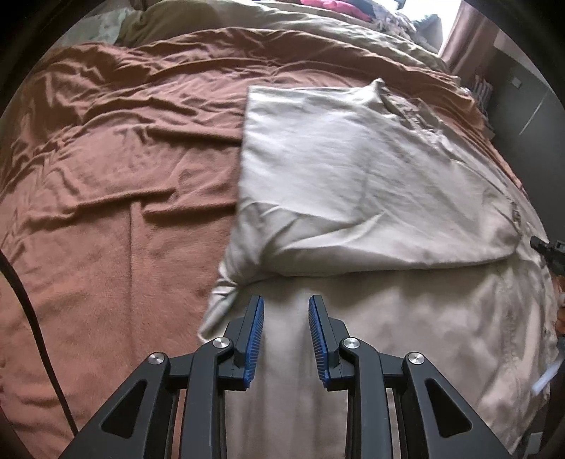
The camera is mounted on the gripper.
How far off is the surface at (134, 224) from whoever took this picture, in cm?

Somewhere near 14.8 cm.

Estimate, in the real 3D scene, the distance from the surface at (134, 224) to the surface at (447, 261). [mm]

I'd say 279 mm.

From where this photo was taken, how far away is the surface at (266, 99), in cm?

About 24.3 cm.

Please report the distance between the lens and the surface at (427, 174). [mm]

The depth is 232 mm.

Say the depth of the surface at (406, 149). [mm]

245 mm, roughly.

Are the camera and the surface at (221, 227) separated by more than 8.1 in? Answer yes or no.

No

